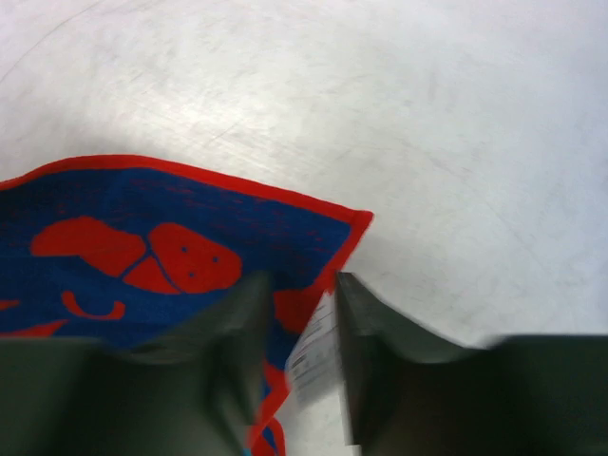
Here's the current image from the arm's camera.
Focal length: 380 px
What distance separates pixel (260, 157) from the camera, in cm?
27.7 cm

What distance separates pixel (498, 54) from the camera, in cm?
28.6 cm

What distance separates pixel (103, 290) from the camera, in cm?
21.7 cm

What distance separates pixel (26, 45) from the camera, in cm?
25.6 cm

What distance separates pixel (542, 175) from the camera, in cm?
29.7 cm

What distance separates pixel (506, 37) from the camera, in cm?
28.6 cm

